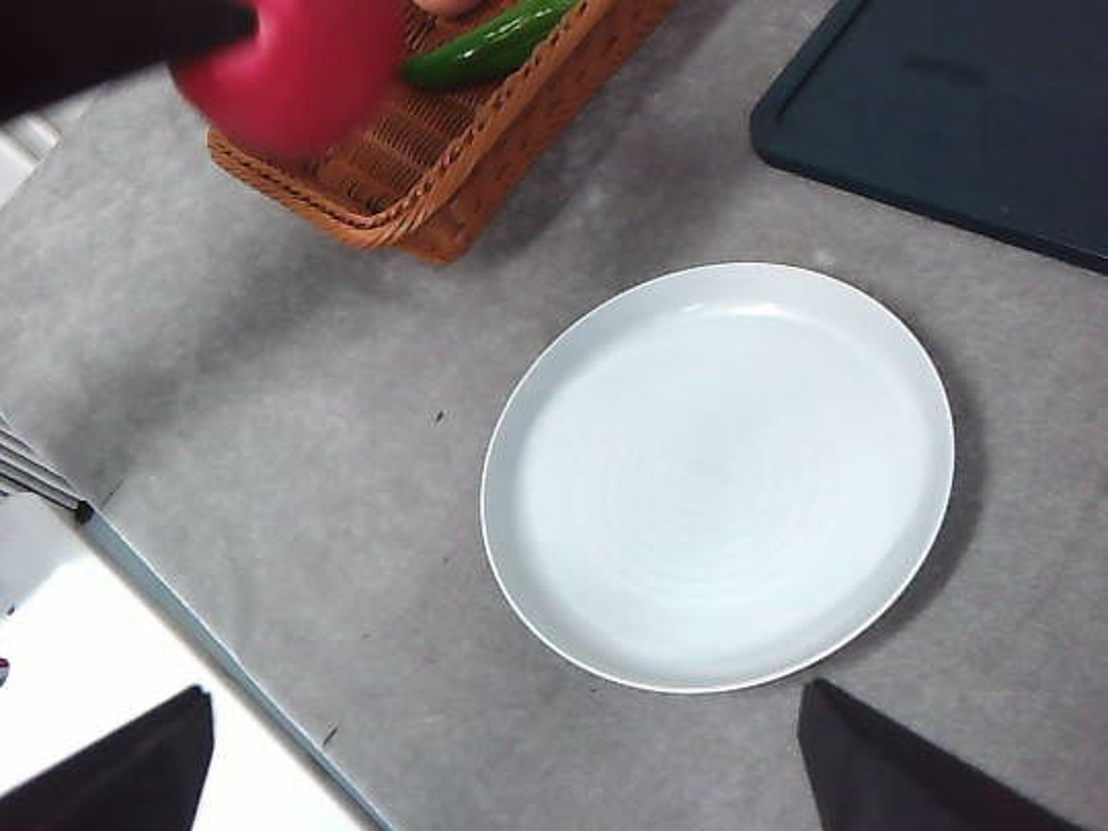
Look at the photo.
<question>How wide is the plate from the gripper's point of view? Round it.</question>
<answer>18 centimetres</answer>
